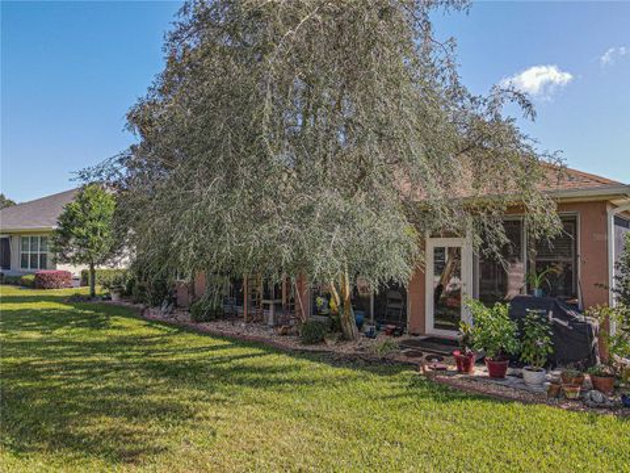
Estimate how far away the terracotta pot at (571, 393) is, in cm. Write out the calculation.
Opposite edges: (562, 389), (581, 389)
Real size: about 26.4 cm
Size in pixels = 581 - 562 = 19 px
Focal length: about 410 px
Depth = focal length * real size / size in pixels = 410 * 26.4 / 19 = 569.7 cm
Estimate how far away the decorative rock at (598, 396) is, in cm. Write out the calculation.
Opposite edges: (587, 393), (606, 401)
Real size: about 28.3 cm
Size in pixels = sqrt((606 - 587)^2 + (401 - 393)^2) = 21 px
Depth = focal length * real size / size in pixels = 410 * 28.3 / 21 = 552.5 cm
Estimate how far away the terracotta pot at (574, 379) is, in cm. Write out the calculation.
Opposite edges: (560, 377), (584, 379)
Real size: about 34.6 cm
Size in pixels = sqrt((584 - 560)^2 + (379 - 377)^2) = 24 px
Depth = focal length * real size / size in pixels = 410 * 34.6 / 24 = 591.1 cm
